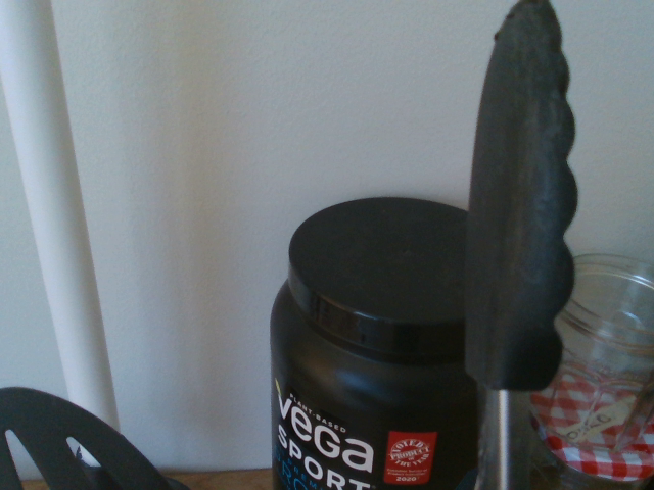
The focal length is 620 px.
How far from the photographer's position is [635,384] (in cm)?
34.7

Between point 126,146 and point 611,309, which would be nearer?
point 126,146

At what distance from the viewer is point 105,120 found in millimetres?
308

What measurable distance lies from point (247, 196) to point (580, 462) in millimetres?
248

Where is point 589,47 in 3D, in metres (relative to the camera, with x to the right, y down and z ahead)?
(0.130, -0.096, 0.312)

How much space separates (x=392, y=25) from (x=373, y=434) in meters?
0.189

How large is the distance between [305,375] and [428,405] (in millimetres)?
56

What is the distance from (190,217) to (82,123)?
7.3cm

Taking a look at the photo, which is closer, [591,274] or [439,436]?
[439,436]

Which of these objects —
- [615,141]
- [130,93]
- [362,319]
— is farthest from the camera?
[615,141]

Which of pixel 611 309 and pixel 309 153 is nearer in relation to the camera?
pixel 309 153

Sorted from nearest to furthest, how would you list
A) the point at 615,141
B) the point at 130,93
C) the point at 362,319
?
the point at 362,319 < the point at 130,93 < the point at 615,141

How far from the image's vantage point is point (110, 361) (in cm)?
39.4

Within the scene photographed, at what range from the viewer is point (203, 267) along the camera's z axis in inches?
14.23

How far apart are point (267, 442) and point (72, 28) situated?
0.995ft

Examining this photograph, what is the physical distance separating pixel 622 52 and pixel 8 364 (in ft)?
1.304

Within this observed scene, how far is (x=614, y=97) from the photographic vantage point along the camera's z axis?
1.078 feet

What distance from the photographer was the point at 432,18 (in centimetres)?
29.6

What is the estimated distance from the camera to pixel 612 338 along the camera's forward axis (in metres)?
0.328

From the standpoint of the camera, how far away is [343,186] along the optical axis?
341mm

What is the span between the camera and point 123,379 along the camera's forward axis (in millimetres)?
404

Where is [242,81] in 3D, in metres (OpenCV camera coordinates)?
(-0.042, -0.077, 0.303)

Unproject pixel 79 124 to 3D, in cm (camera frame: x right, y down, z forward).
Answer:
(-12.2, -5.7, 30.8)
